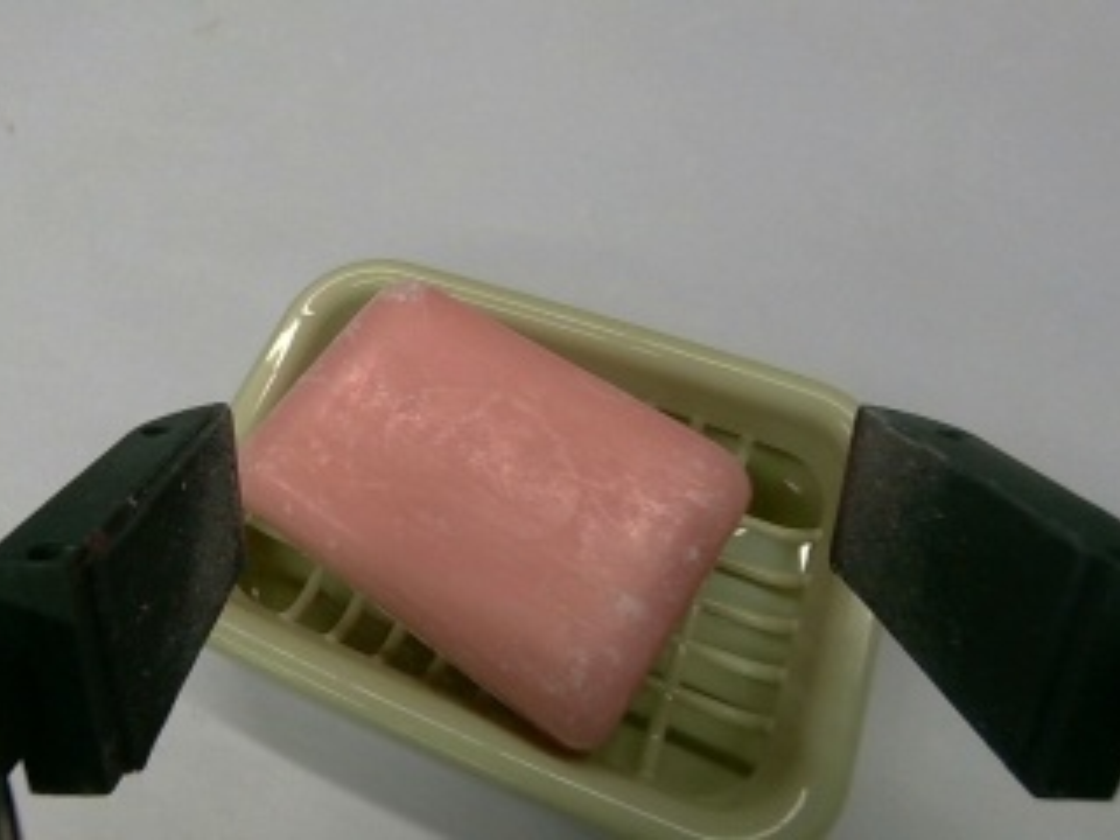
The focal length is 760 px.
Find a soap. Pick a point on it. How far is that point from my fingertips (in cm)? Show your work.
Where the fingertips would meet: at (535, 464), depth ≈ 11.2 cm
Soap: at (498, 495), depth ≈ 12.1 cm
Ahead = object depth - fingertip depth = 12.1 - 11.2 = 0.9 cm
Right of the fingertips ≈ -0.5 cm
Down from the fingertips ≈ 0.6 cm
Straight-line distance = sqrt(ahead^2 + right^2 + down^2) = sqrt(0.9^2 + (-0.5)^2 + 0.6^2) = 1.2 cm
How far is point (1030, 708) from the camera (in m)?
0.069
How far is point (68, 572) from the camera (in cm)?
6.3
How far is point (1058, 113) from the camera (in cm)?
19.9
